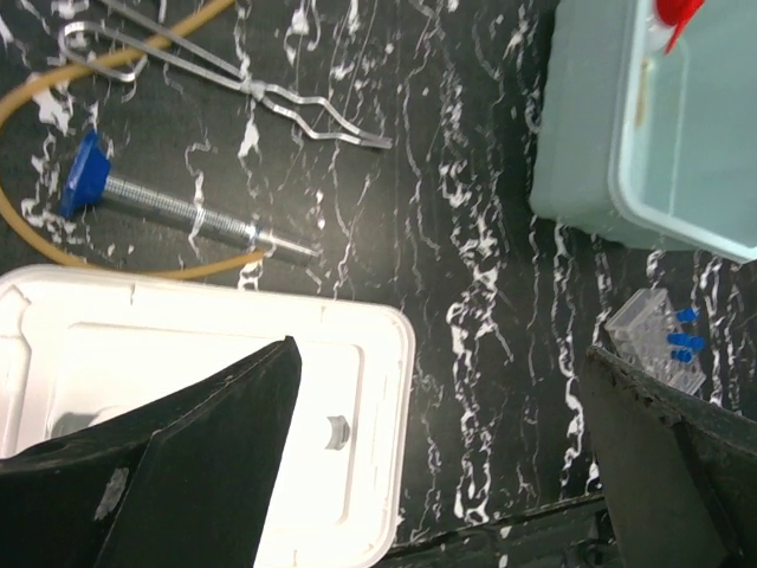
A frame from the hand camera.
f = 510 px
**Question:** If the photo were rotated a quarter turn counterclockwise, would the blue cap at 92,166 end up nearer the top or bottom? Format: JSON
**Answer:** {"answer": "bottom"}

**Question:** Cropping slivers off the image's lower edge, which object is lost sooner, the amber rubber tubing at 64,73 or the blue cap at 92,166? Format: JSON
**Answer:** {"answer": "the blue cap"}

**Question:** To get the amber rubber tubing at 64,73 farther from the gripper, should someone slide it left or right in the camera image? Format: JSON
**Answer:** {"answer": "left"}

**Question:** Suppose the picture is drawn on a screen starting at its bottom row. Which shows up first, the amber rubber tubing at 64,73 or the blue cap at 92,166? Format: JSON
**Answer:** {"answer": "the blue cap"}

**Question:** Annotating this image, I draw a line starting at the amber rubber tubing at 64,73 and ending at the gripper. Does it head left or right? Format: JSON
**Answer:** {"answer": "right"}

